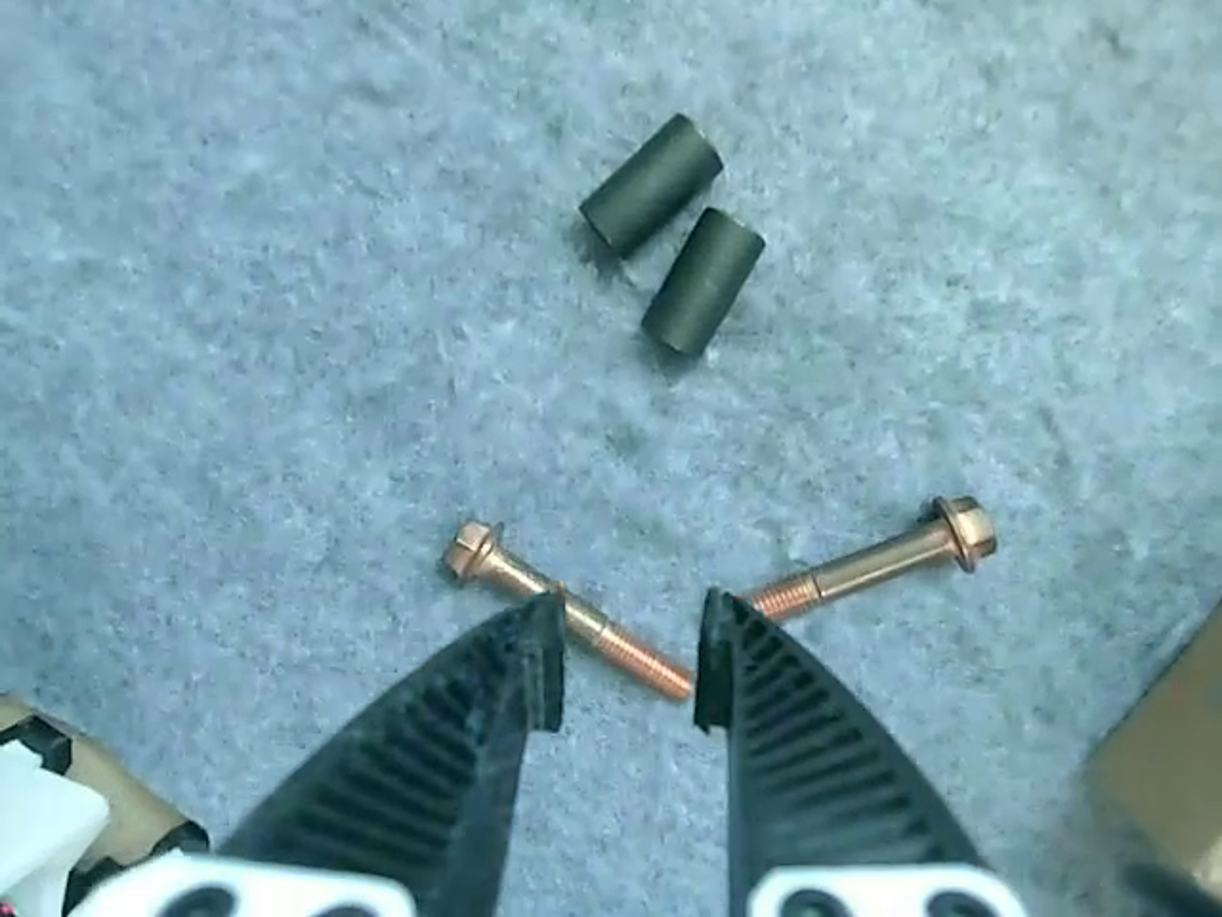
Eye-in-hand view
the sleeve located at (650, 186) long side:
3.4cm.
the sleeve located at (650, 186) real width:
1.7cm.
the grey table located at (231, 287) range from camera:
23.3cm.
